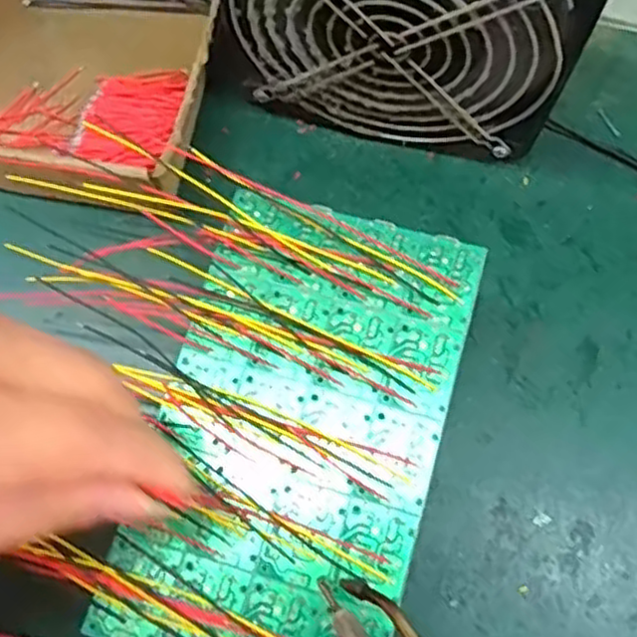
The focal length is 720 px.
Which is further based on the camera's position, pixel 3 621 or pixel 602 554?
pixel 602 554

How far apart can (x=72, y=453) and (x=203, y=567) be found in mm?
105

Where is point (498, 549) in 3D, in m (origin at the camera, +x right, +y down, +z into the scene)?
(0.080, 0.103, 0.323)

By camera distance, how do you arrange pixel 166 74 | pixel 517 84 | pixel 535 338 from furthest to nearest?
pixel 166 74, pixel 535 338, pixel 517 84

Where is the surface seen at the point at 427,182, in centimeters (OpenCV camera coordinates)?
(5.5, -6.9, 37.2)

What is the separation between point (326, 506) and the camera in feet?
0.864

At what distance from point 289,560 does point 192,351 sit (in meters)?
0.086

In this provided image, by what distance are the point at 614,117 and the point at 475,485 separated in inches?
8.20

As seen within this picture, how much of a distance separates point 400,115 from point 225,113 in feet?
0.320

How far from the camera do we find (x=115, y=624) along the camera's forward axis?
250 mm

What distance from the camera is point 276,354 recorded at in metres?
0.279

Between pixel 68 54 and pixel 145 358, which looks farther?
pixel 68 54

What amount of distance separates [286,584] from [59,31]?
0.323 m

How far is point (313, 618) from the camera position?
251mm

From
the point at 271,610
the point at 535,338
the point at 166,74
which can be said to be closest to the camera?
the point at 271,610

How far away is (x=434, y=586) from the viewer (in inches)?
12.51

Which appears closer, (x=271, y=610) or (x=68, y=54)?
(x=271, y=610)

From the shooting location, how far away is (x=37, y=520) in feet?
0.595

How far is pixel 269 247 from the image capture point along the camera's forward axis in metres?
0.290

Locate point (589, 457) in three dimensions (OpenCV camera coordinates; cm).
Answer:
(12.5, 6.4, 33.6)

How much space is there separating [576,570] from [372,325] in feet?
0.487

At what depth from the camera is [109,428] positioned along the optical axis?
0.589ft

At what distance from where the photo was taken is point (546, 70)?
298 mm
